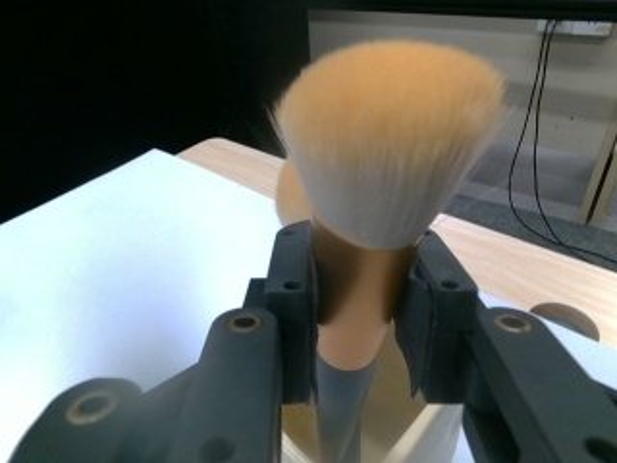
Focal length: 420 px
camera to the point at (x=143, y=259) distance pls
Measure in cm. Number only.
41.3
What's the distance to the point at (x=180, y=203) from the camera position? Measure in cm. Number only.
48.7
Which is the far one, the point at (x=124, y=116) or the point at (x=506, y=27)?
point at (x=124, y=116)
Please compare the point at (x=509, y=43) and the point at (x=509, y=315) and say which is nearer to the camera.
point at (x=509, y=315)
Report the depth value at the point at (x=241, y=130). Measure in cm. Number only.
162.9
